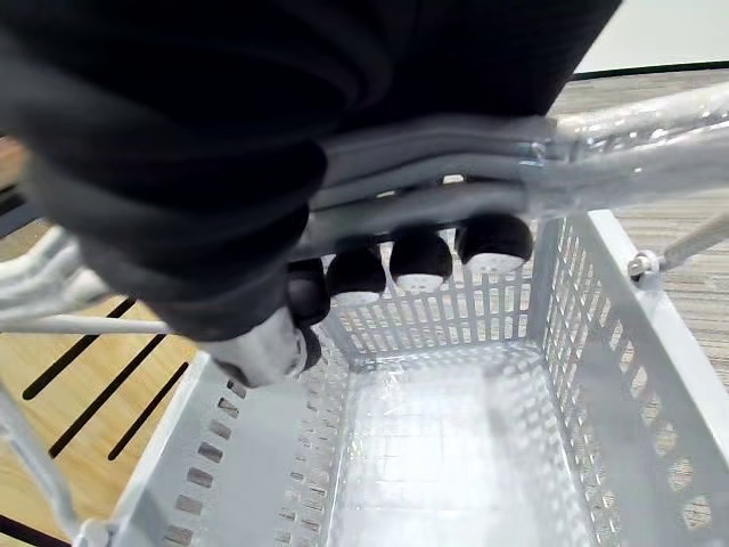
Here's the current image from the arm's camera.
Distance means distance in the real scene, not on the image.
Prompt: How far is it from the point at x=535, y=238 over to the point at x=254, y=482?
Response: 27.3 cm.

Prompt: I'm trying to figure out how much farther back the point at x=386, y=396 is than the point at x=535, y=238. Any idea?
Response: 11.0 cm.

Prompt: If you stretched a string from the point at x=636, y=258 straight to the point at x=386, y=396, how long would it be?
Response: 27.2 cm.

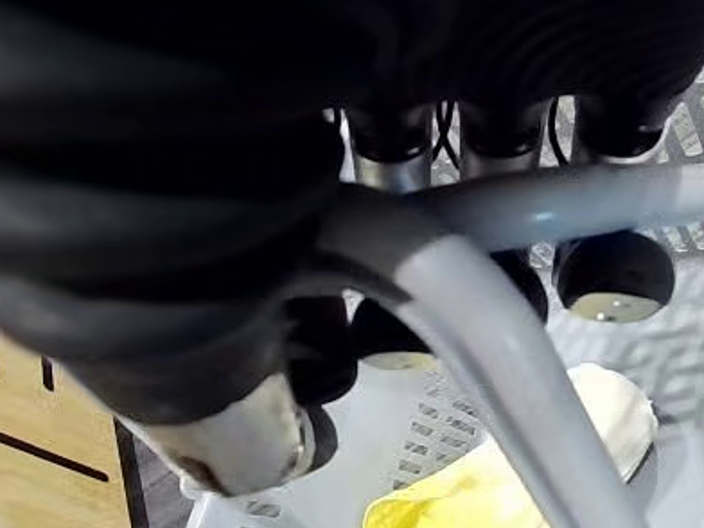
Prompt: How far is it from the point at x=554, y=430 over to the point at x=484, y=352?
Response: 1.6 cm.

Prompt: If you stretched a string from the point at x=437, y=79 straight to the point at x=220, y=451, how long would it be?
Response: 6.0 cm.

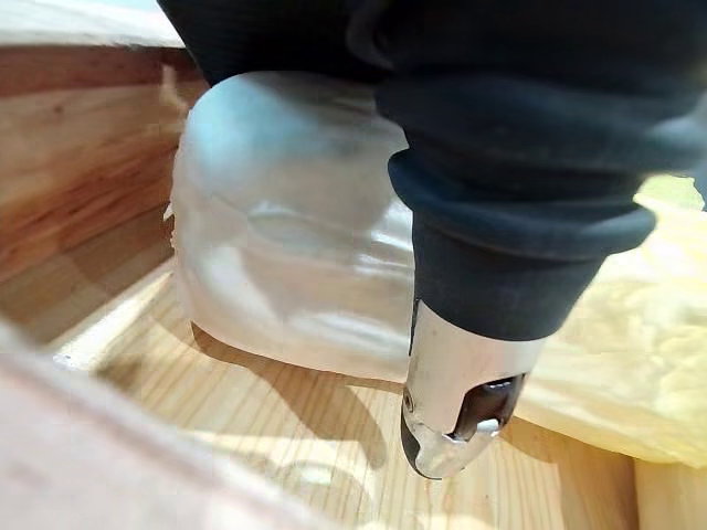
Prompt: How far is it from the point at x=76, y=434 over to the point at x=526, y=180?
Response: 13.9 cm.

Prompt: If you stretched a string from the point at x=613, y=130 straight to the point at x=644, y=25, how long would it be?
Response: 1.2 cm.

